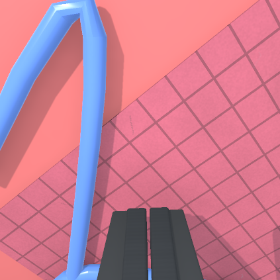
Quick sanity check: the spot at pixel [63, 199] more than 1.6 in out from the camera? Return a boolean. True
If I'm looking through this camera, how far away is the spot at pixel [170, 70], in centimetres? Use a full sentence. Relative to the camera, the spot at pixel [170, 70] sits at a depth of 8.3 cm.
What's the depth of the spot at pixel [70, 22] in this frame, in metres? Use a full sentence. Measured from the camera, the spot at pixel [70, 22] is 0.073 m away.
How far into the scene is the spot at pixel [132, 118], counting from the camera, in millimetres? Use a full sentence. Relative to the camera, the spot at pixel [132, 118] sits at a depth of 88 mm.
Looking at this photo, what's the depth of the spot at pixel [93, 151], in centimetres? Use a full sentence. In camera coordinates, the spot at pixel [93, 151] has a depth of 8.6 cm.
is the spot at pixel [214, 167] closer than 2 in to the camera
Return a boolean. False
